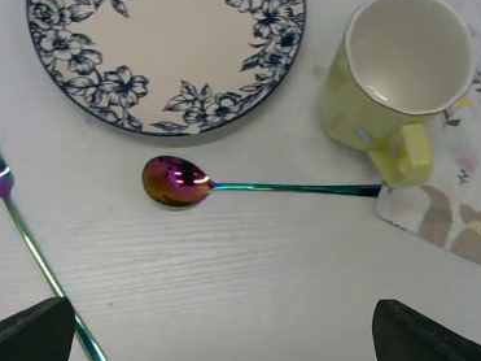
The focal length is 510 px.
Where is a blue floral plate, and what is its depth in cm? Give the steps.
Location: (166, 21)
Edge pixels: (30, 33), (302, 33)
Apparent size = 302 - 30 = 272 px
Physical size ≈ 21.6 cm
Distance = focal length * physical size / apparent size = 510 * 21.6 / 272 = 40.5 cm
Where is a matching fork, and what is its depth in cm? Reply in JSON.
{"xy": [27, 242], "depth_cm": 38.4}
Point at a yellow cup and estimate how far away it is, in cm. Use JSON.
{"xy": [399, 66], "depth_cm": 33.6}
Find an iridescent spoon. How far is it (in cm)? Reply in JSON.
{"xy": [223, 183], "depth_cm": 40.3}
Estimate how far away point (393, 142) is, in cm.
33.2
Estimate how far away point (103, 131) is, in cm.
40.2
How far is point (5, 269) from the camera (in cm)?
38.2
